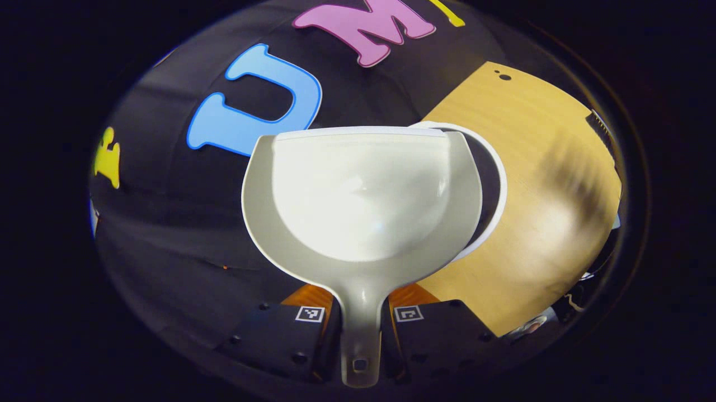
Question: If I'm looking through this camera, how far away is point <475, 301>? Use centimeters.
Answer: 20.0

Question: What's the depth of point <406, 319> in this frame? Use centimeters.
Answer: 7.2

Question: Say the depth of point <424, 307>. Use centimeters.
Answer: 8.0

